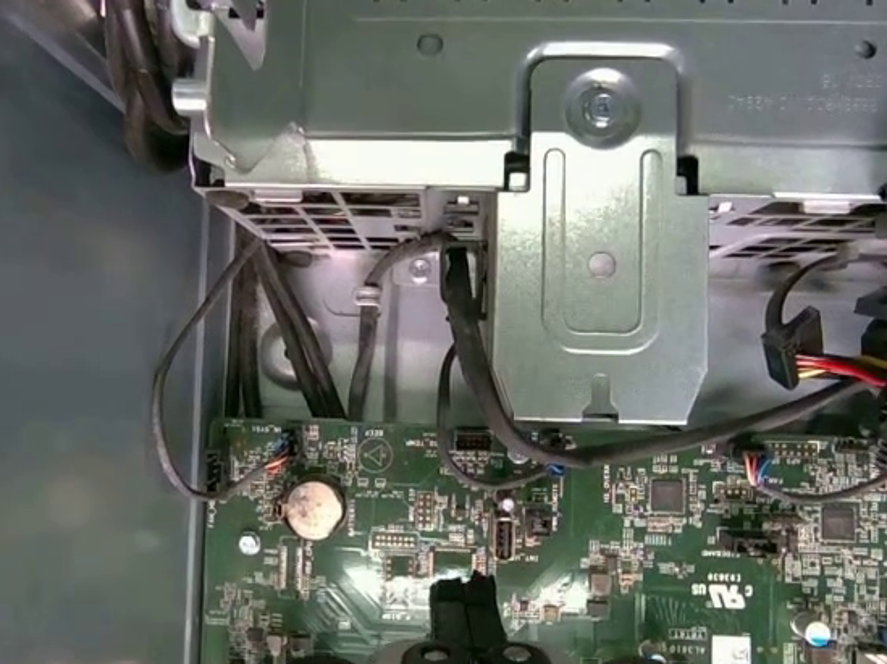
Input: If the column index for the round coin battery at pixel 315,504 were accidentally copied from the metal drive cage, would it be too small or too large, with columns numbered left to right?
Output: Too large
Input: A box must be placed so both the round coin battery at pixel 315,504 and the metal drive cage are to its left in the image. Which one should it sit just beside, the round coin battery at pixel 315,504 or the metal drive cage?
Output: The metal drive cage
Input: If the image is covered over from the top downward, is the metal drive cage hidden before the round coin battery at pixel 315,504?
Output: Yes
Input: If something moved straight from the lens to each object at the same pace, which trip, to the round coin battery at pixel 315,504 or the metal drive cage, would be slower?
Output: The round coin battery
